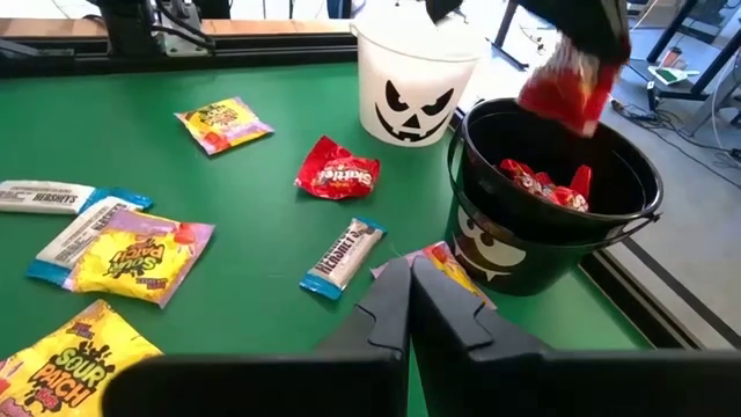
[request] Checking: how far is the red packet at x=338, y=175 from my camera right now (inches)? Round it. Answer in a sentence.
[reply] In camera coordinates, the red packet at x=338, y=175 has a depth of 15 in.
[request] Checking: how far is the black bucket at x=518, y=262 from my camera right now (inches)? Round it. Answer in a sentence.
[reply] In camera coordinates, the black bucket at x=518, y=262 has a depth of 11 in.
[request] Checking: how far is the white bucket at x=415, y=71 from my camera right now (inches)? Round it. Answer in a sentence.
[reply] In camera coordinates, the white bucket at x=415, y=71 has a depth of 15 in.
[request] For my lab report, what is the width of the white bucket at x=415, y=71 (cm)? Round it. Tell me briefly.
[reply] The white bucket at x=415, y=71 measures 12 cm across.
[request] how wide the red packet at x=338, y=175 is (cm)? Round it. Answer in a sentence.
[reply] The width across the red packet at x=338, y=175 works out to 8 cm.
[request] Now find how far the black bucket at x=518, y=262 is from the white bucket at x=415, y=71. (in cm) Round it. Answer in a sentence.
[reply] In the real scene, the white bucket at x=415, y=71 and the black bucket at x=518, y=262 are separated by 21 cm, point to point.
